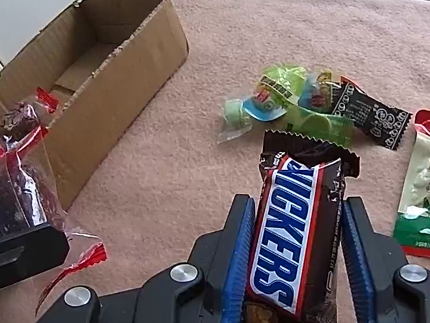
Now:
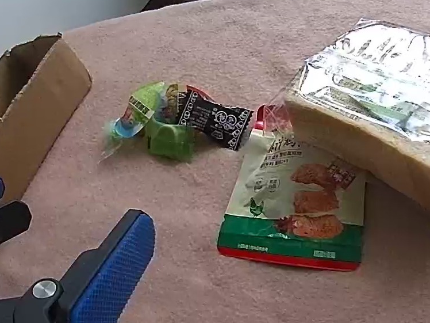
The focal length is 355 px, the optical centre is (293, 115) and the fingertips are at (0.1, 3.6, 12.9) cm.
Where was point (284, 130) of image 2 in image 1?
out of view
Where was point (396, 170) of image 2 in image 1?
out of view
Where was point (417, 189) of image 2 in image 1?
out of view
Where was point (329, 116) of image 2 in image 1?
out of view
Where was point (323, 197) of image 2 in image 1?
out of view
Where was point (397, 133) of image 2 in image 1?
out of view
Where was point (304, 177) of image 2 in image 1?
out of view
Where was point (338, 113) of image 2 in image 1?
out of view
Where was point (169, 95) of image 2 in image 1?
[322, 83]
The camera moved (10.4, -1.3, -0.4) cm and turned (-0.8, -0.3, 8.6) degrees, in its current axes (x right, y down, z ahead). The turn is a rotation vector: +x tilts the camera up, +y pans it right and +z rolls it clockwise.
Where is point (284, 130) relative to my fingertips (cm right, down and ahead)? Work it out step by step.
Same point in image 1: out of view, so can't triangulate
Depth ≈ 20.3 cm
Right of the camera = (x - centre x) · depth / focal length = (284 - 293) · 20.3 / 355 = -0.5 cm
Down from the camera = (y - centre y) · depth / focal length = (130 - 115) · 20.3 / 355 = 0.9 cm
Offset = (right, down, depth) - fingertips = (-0.5, 0.9, 20.3) - (0.1, 3.6, 12.9) = (-0.6, -2.7, 7.4) cm
If I closed now, would that point be between the fingertips? no
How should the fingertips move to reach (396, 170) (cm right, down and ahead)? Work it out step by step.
Same point in image 1: out of view, so can't triangulate
Depth ≈ 15.1 cm
Right of the camera ≈ 4.6 cm
Down from the camera ≈ 2.4 cm
Offset = (right, down, depth) - fingertips = (4.6, 2.4, 15.1) - (0.1, 3.6, 12.9) = (4.5, -1.2, 2.2) cm
If I closed now, would that point be between the fingertips? no
